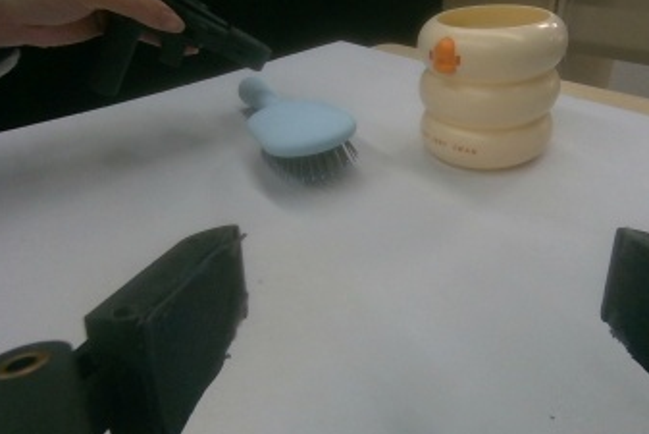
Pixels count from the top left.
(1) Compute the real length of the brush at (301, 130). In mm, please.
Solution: 90 millimetres
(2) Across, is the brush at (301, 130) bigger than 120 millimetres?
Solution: nope
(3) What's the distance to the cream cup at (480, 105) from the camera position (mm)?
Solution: 285 millimetres
